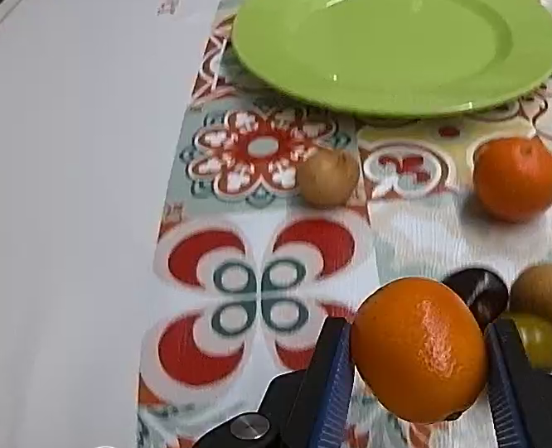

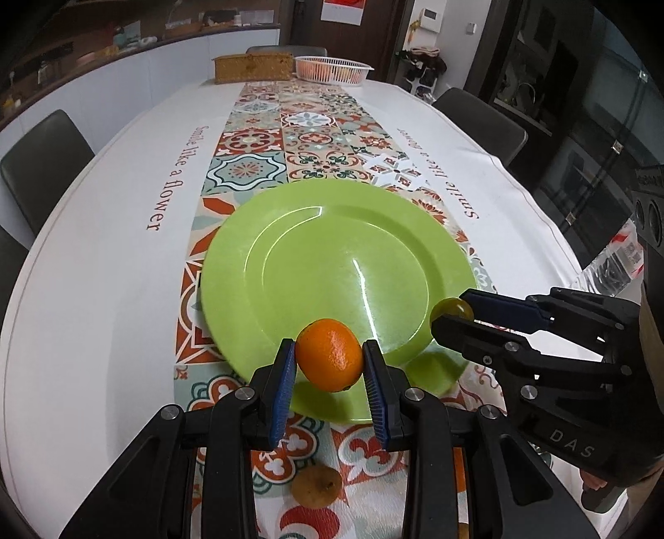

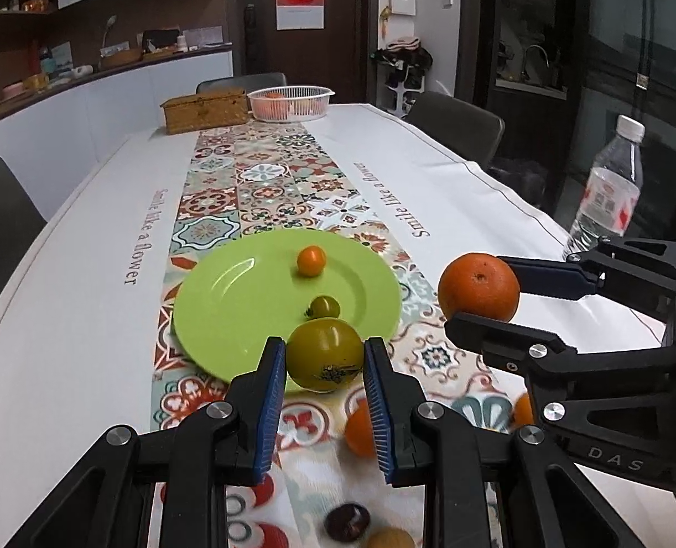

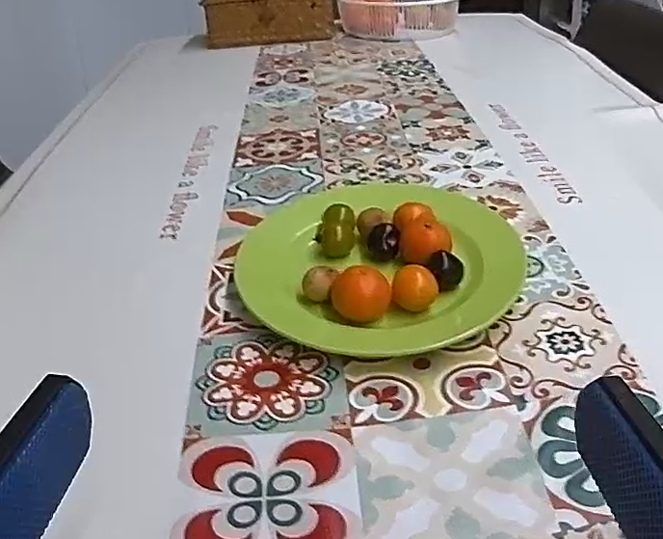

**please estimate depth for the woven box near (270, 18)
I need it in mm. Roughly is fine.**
About 1067 millimeters.

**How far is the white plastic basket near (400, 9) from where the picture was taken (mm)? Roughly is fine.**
Maybe 1004 millimeters.

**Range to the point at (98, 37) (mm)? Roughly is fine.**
Somewhere near 1929 millimeters.

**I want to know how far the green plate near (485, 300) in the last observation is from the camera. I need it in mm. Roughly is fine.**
Somewhere near 397 millimeters.

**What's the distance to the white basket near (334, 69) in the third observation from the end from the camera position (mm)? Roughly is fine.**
Close to 593 millimeters.

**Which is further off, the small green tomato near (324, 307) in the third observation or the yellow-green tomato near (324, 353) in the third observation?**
The small green tomato is further.

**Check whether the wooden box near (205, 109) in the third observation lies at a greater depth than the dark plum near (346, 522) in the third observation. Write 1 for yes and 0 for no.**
1

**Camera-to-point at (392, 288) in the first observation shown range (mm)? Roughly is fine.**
The point at (392, 288) in the first observation shown sits about 115 millimeters away.

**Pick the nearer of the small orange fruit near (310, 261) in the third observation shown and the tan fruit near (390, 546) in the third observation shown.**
the tan fruit

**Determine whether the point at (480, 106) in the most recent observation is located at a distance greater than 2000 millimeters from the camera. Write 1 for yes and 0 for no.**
0

